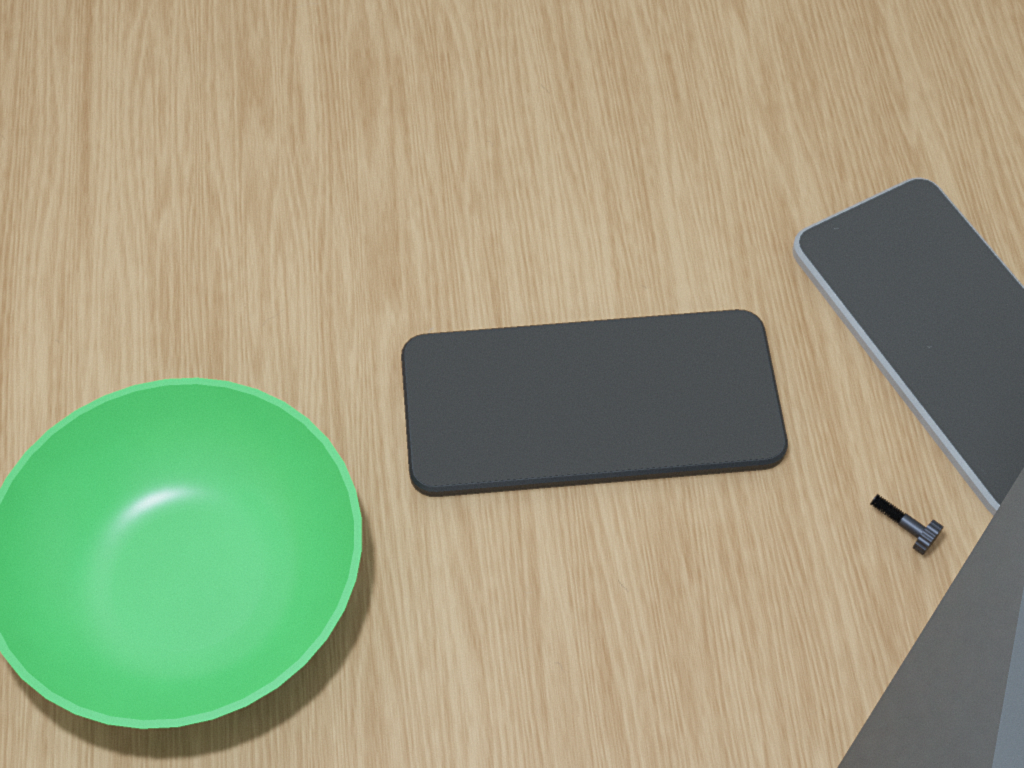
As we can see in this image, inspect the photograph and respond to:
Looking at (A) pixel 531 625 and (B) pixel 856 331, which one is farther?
(B) pixel 856 331

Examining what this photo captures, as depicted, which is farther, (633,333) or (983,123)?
(983,123)

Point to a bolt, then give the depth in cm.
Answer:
[909, 524], 63.6 cm

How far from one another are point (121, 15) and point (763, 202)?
328 mm

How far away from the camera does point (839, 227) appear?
71.0cm

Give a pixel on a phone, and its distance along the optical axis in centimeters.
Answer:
(932, 321), 68.6 centimeters

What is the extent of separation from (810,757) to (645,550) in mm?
103

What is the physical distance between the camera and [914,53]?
77.2 cm

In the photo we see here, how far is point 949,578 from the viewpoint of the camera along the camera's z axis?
63.5 centimetres

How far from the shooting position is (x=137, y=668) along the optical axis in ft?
2.00

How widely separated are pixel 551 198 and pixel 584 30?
10.3cm

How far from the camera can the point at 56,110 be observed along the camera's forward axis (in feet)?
2.47

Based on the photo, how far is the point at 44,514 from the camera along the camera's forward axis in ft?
2.05

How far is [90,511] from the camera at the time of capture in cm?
63.6

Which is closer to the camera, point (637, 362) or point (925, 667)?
point (925, 667)

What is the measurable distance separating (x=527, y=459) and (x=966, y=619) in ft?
0.96

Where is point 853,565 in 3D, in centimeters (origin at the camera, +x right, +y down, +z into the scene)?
(13.7, 7.3, 63.8)

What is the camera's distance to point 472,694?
610 mm

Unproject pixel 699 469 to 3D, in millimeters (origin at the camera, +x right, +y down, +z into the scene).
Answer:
(77, 35, 651)
